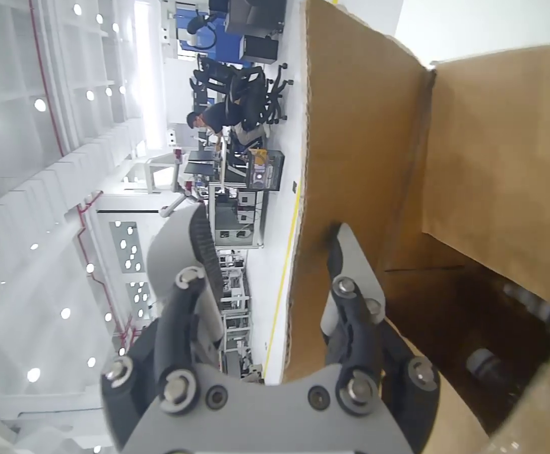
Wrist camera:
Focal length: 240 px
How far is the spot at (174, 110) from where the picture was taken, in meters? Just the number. 7.160
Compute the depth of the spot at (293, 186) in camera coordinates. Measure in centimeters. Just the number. 259.2
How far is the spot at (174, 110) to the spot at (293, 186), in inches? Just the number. 252.1
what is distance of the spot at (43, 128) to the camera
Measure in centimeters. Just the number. 527.3
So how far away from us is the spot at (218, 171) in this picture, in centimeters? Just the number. 325.7
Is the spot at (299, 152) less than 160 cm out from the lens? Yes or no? No.
